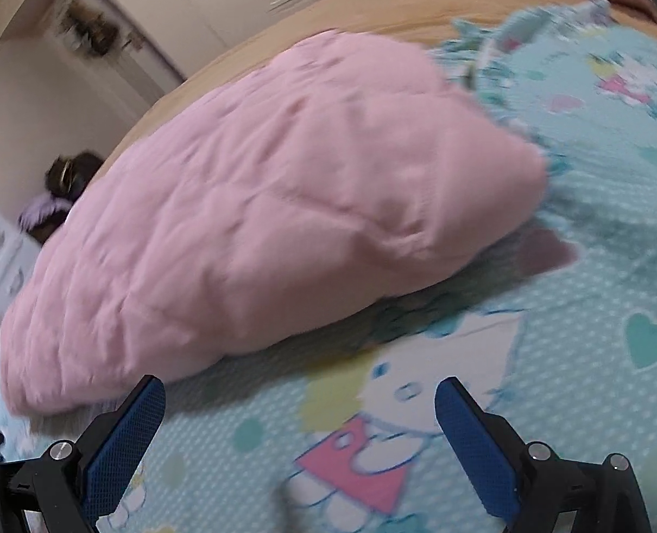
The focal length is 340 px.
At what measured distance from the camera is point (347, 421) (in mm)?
142

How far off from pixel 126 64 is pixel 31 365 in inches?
126.88

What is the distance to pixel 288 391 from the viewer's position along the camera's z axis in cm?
16.7

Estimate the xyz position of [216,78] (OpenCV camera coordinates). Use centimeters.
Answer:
(-34.2, -60.9, 90.1)

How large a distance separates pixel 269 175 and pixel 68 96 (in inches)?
133.97

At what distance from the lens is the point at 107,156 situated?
2420mm

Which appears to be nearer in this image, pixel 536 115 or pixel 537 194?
pixel 537 194

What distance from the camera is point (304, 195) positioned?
150 mm

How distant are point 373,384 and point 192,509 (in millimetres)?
132

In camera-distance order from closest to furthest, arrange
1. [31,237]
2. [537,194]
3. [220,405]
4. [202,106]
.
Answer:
[537,194]
[220,405]
[202,106]
[31,237]

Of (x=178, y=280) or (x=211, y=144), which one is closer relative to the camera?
(x=178, y=280)

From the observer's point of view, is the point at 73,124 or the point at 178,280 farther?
the point at 73,124

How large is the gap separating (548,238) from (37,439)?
53.0 cm

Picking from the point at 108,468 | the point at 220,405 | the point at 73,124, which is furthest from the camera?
the point at 73,124

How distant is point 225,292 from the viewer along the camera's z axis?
160mm

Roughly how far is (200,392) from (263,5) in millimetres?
2613

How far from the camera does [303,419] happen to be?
0.503ft

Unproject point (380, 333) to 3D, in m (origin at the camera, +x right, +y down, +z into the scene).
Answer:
(0.026, 0.033, 0.163)

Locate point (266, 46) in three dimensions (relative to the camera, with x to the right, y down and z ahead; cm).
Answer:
(-17.9, -69.7, 87.0)

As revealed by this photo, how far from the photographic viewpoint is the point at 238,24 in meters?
1.923

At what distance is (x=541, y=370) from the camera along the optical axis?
0.358 ft

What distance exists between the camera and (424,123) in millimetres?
144
